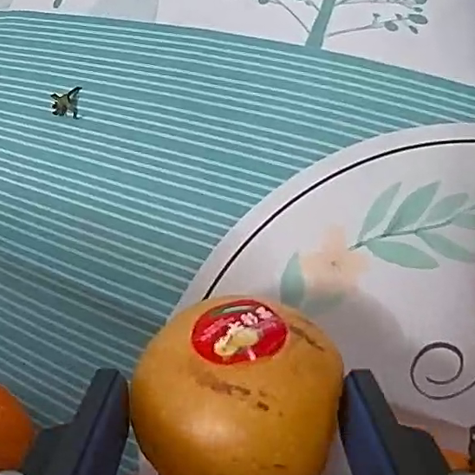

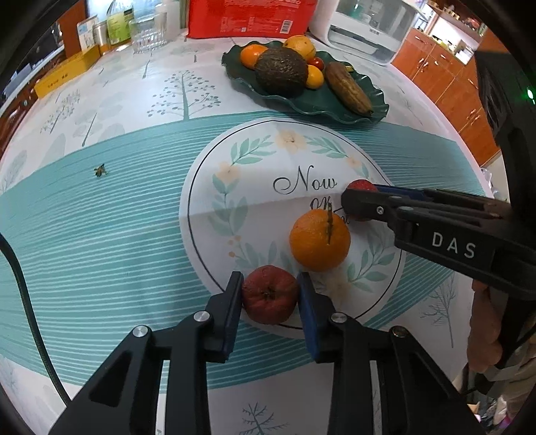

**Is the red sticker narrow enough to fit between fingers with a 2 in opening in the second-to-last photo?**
Yes.

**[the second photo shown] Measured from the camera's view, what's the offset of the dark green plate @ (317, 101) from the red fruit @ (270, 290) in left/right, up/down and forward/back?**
Right 2.4 in / up 7.4 in / forward 4.5 in.

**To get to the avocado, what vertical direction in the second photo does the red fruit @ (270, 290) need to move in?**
Up.

